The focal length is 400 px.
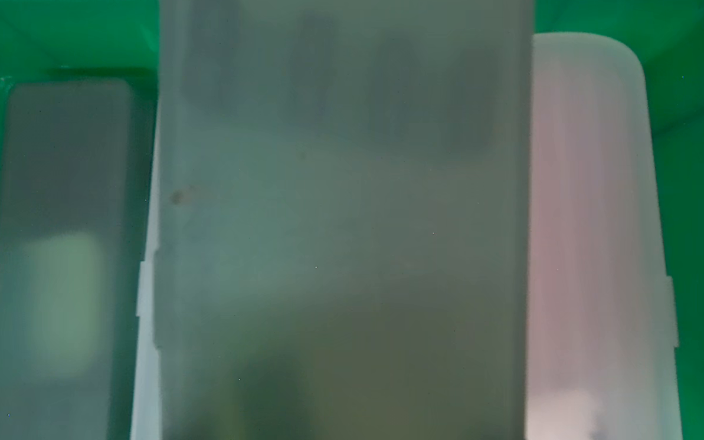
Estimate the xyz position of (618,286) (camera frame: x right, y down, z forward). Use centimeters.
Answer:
(10.9, 2.5, 15.9)

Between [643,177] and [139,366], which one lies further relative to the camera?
[139,366]

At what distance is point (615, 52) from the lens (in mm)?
172

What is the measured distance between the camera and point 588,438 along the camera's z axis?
0.500ft

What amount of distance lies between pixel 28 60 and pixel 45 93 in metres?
0.025

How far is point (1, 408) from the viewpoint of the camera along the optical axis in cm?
18.7

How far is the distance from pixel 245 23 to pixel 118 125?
0.157 m

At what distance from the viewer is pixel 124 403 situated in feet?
0.610

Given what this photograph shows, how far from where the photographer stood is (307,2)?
0.259 feet

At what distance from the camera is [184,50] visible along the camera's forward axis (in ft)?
0.261

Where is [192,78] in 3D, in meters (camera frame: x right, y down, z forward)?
(-0.031, -0.026, 0.080)

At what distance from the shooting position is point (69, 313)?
0.628ft

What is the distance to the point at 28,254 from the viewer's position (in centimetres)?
19.8

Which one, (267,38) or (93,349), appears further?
(93,349)

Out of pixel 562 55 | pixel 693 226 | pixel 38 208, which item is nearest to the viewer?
pixel 693 226

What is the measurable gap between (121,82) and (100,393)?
0.143m

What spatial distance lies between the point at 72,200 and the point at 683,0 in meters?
0.282

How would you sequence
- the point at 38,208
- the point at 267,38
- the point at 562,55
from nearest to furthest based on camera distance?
the point at 267,38, the point at 562,55, the point at 38,208

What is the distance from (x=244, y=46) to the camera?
7.9cm

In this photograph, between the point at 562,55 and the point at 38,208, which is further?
the point at 38,208

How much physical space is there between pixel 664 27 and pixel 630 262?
9.3cm

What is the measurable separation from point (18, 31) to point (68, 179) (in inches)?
2.79

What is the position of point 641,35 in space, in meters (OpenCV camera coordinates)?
(0.125, -0.074, 0.172)
